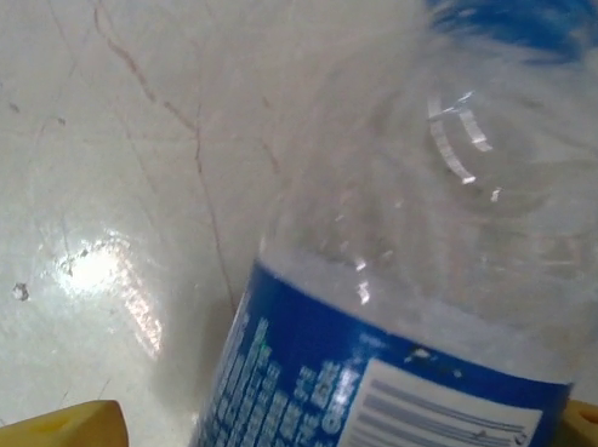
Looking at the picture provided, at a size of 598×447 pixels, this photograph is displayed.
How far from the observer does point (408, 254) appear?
0.339 ft

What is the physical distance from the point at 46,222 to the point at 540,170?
11.7cm

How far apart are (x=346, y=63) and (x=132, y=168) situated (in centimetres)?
5.5

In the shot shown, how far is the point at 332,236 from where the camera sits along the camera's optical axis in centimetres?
10.8

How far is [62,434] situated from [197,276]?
47 millimetres

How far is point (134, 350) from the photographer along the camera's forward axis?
4.66 inches

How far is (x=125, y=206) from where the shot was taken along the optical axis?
0.116 meters

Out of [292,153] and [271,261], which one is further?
[292,153]

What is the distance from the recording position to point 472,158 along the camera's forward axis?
0.342 ft

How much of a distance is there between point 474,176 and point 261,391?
0.068m

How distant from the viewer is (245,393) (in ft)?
0.218

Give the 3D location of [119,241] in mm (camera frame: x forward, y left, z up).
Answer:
(116, 43, -5)

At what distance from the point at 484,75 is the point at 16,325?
5.03 inches

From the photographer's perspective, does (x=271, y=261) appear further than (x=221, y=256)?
No

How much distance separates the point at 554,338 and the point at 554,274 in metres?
0.015

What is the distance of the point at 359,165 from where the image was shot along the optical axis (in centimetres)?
10.8

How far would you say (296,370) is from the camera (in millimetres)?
62

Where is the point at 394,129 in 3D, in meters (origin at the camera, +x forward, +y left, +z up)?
(0.107, -0.021, 0.021)

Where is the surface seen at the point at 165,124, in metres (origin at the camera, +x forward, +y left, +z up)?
(0.113, 0.031, 0.023)

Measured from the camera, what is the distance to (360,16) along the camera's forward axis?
106mm

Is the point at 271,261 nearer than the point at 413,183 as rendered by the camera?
Yes
